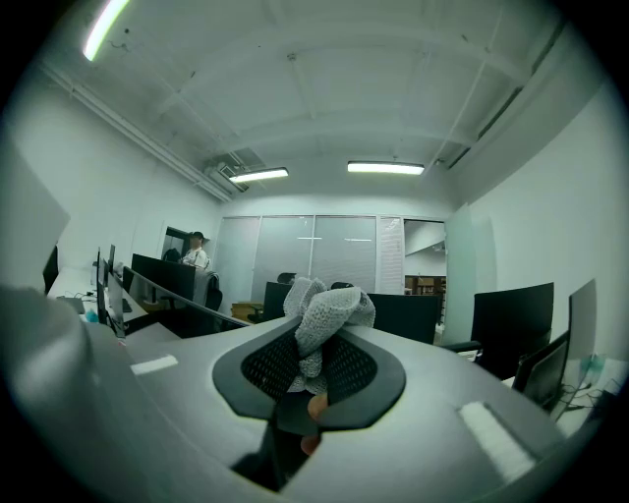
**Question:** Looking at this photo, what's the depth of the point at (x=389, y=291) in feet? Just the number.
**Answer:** 7.5

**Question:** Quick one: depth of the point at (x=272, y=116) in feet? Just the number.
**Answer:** 6.4

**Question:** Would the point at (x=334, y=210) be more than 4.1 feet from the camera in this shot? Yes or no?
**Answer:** yes

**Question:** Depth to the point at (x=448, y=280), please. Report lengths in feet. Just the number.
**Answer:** 6.8

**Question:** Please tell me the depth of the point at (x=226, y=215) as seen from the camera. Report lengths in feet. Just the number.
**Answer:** 10.8

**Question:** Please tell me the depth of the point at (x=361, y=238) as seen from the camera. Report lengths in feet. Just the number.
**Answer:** 8.5

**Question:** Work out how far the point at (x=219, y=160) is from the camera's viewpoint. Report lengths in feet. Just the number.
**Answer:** 9.3

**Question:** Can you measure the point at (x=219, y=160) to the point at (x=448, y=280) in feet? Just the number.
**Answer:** 17.4

